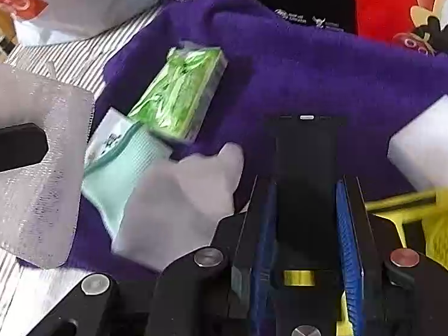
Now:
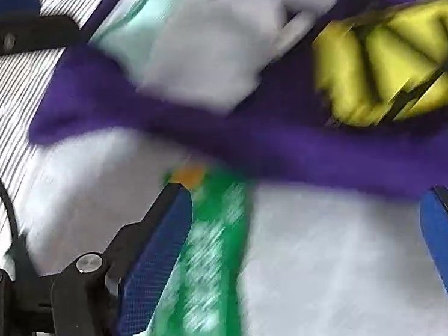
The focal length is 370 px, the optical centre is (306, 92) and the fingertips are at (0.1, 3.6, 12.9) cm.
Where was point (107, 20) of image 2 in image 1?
[83, 151]
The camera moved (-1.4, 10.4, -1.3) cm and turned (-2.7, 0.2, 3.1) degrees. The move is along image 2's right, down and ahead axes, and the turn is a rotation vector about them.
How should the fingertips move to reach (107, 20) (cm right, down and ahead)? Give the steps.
Match in image 1: (83, 151)
Lens distortion: too large to triangulate
Depth ≈ 25.4 cm
Right of the camera ≈ -15.5 cm
Down from the camera ≈ -5.6 cm
From the fingertips = (right, down, depth) − fingertips = (-15.5, -5.6, 25.4) − (0.1, 3.6, 12.9) = (-15.6, -9.2, 12.5) cm
If I closed now, would that point be between the fingertips? no
